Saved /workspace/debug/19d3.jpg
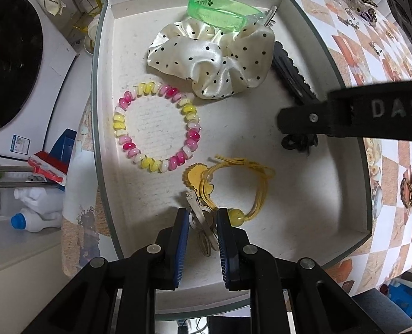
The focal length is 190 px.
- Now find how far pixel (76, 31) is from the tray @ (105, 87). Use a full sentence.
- Taking depth into account, the tray @ (105, 87) and pixel (76, 31) are 1.173m apart.
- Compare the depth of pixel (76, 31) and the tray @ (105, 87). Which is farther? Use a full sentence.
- Comparing pixel (76, 31) with the tray @ (105, 87), the object at greater depth is pixel (76, 31).
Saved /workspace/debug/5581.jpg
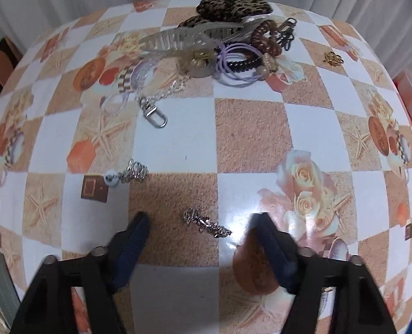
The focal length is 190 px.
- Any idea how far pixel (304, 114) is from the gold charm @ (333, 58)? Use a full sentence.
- The gold charm @ (333, 58) lies at a distance from pixel (304, 114) of about 0.141m.
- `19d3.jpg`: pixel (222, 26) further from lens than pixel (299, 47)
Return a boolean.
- False
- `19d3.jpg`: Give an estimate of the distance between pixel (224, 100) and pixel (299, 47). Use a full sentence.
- Pixel (224, 100) and pixel (299, 47) sit about 0.124m from each other.
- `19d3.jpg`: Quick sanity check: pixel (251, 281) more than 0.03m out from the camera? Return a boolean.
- True
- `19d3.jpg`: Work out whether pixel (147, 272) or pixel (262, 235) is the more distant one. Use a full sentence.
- As for pixel (147, 272) and pixel (262, 235), the farther away is pixel (262, 235).
